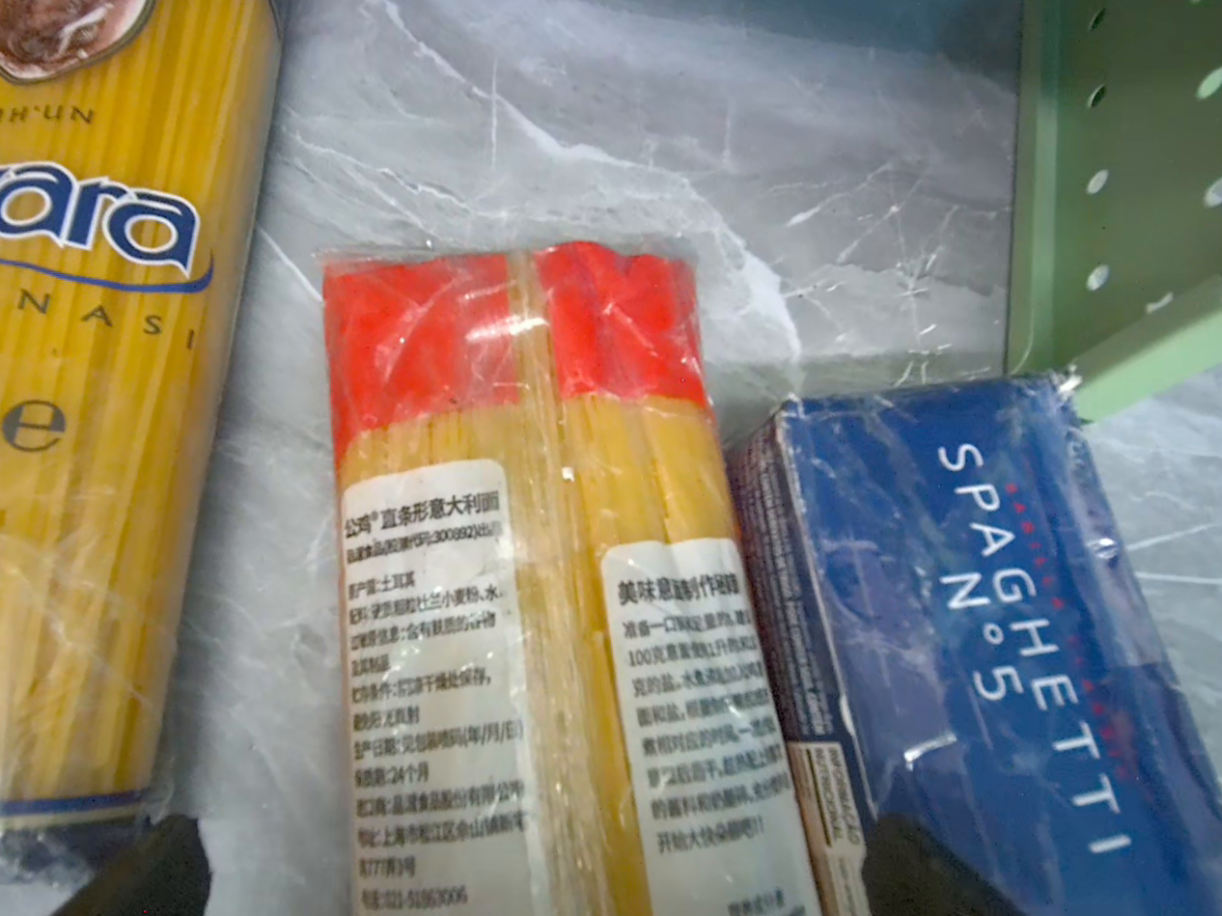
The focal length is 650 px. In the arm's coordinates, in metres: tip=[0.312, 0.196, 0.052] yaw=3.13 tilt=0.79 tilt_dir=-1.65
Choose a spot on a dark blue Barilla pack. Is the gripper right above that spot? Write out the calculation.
Dark blue Barilla pack: pixel (975, 684)
Spot straight below the gripper: (533, 830)
Error right in the picture ≈ 0.076 m
Error up in the picture ≈ 0.021 m
Picture right, in the arm's axes = (cos(yaw), sin(yaw)) = (cos(3.13), sin(3.13)) = (-1.000, 0.012)
Picture up, in the arm's axes = (-sin(yaw), cos(yaw)) = (-0.012, -1.000)
Move = error right * picture right + error up * picture up = 0.076 * (-1.000, 0.012) + 0.021 * (-0.012, -1.000) = (-0.076, -0.020) m
New position = tip + move = (0.312, 0.196) + (-0.076, -0.020) = (0.236, 0.176) m
Length of the move = sqrt((-0.076)^2 + (-0.020)^2) = 0.079 m
Lined up (within 0.02 m)? 0.079 >= 0.02, so no
